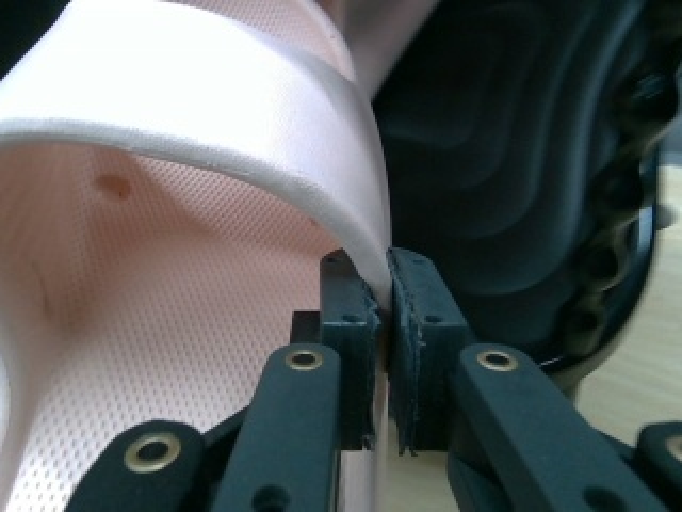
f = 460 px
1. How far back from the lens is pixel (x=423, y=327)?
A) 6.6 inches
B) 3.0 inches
B) 3.0 inches
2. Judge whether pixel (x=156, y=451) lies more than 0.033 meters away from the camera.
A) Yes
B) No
A) Yes
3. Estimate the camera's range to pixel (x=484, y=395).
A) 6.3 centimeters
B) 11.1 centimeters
A) 6.3 centimeters
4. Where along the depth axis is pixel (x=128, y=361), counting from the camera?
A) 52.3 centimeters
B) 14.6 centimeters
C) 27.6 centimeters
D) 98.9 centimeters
B) 14.6 centimeters
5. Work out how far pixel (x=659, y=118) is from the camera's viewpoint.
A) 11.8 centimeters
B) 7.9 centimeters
A) 11.8 centimeters
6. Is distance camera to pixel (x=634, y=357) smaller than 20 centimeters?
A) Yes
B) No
B) No
